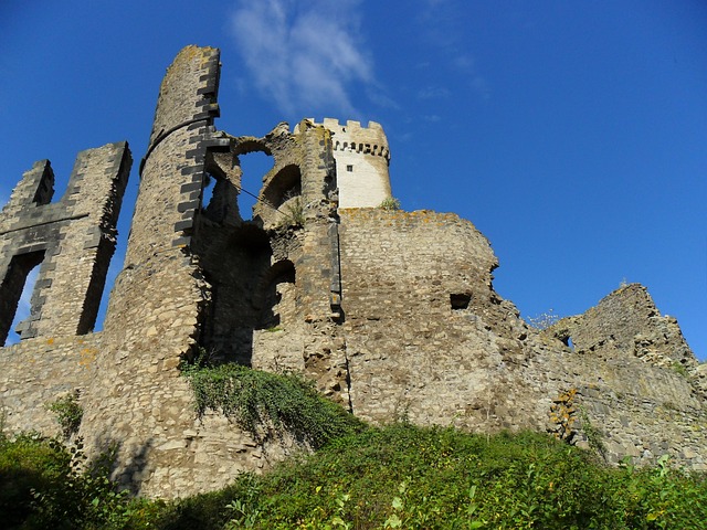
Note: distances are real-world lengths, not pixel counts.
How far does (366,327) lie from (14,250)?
31.6 feet

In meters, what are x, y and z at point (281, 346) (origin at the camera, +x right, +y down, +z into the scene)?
(-1.46, 1.64, 11.42)

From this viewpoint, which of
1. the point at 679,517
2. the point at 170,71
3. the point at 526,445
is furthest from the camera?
the point at 170,71

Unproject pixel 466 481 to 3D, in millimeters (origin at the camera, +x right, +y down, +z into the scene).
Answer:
(1406, 2695, 7035)

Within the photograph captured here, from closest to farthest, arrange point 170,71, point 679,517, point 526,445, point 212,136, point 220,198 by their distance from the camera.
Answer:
point 679,517 → point 526,445 → point 212,136 → point 170,71 → point 220,198

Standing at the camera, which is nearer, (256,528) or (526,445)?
(256,528)

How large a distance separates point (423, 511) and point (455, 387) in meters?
5.57

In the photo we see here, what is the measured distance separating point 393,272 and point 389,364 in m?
2.38

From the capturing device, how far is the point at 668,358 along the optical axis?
15477 millimetres

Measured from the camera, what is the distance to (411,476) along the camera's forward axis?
7484 millimetres

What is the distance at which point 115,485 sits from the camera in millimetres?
7320

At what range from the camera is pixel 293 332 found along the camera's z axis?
11516 mm

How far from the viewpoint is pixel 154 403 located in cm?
848

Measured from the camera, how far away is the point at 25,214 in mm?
15477

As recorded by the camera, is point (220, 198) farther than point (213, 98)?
Yes

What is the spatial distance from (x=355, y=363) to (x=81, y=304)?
6.54 metres

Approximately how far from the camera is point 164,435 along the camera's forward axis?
26.4 ft

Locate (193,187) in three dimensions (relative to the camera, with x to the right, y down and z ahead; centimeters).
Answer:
(-314, -153, 1115)

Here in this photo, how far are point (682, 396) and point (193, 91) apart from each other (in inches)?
556

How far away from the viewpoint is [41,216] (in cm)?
1512

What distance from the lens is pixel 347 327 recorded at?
1180 cm

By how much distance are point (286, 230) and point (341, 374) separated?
435 cm
